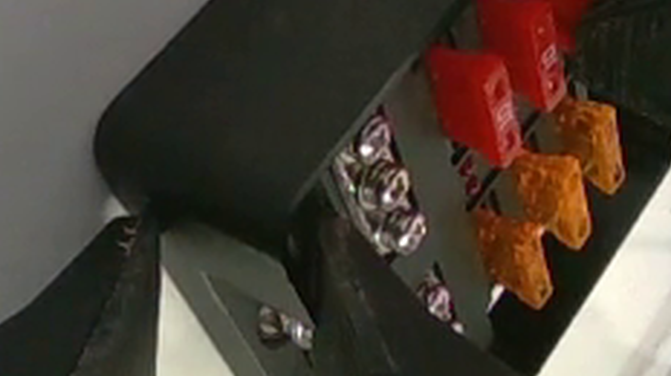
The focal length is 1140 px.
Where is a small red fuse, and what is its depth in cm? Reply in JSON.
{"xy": [475, 105], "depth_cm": 15.0}
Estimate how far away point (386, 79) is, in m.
0.133
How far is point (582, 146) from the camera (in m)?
0.187
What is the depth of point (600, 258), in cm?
20.4
